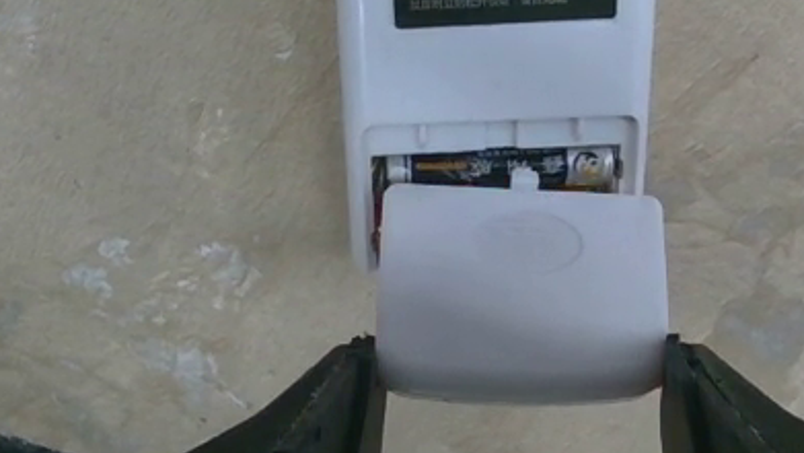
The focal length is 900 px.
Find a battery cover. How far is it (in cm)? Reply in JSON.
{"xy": [523, 272], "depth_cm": 14.7}
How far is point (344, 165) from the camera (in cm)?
15.7
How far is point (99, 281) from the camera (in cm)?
16.9
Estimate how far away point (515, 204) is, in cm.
15.1
